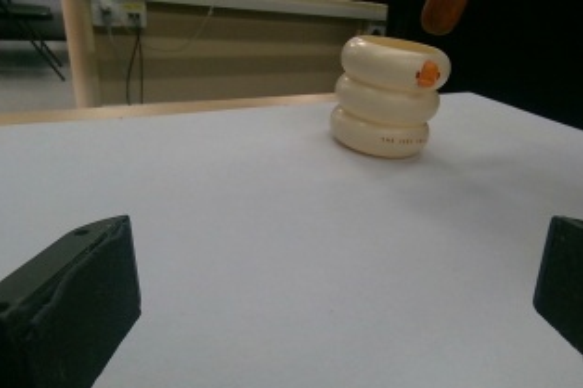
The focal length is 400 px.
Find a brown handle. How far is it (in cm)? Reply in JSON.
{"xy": [433, 21], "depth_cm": 32.8}
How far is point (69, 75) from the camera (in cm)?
284.7
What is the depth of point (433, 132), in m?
0.496
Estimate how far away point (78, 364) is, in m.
0.068
